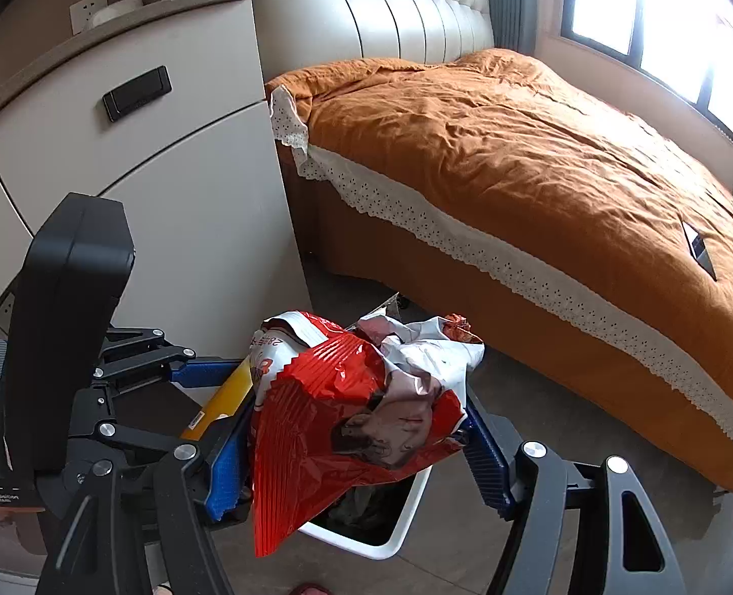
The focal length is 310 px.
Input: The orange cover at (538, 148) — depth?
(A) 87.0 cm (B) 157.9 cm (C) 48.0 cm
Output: (C)
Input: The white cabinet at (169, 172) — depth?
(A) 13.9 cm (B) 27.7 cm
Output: (B)
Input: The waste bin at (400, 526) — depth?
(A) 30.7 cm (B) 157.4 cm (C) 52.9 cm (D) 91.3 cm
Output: (A)
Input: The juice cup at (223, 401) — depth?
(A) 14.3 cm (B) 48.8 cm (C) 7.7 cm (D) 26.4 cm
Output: (A)
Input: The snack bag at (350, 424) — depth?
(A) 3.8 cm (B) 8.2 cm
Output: (B)
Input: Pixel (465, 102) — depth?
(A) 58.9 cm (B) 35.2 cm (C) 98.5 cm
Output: (A)
